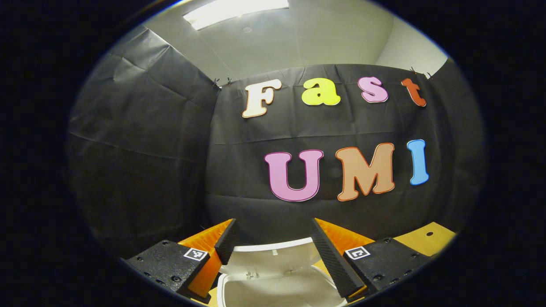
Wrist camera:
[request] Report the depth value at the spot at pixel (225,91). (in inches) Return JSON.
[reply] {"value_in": 37.3}
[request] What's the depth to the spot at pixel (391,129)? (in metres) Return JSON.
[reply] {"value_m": 0.545}
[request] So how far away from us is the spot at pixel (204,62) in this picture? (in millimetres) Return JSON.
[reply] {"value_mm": 1506}
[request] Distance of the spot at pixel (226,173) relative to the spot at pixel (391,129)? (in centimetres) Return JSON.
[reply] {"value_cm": 100.8}
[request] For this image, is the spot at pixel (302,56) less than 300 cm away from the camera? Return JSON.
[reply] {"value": true}
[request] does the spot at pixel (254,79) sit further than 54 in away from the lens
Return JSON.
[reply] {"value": false}
